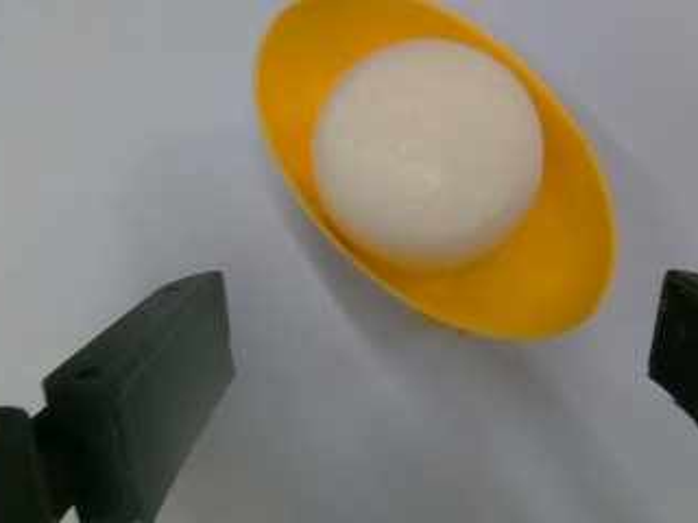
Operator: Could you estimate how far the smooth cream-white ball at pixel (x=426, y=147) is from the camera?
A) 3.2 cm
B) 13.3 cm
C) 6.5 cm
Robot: B
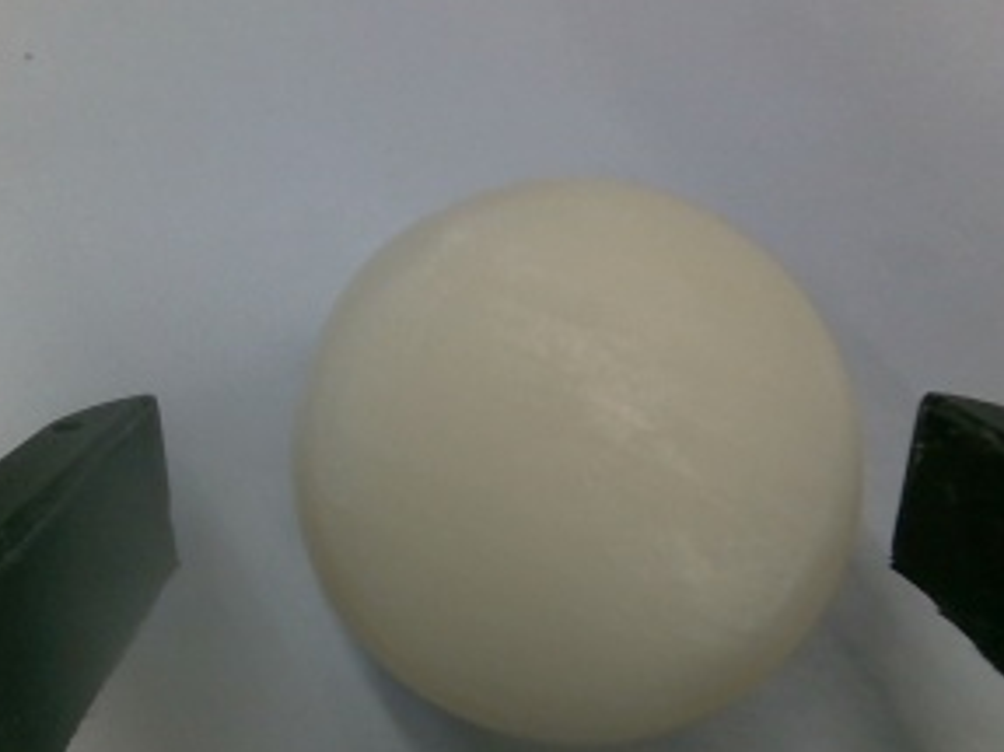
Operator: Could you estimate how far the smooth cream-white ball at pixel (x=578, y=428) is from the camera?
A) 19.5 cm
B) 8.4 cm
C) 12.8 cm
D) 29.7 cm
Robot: B
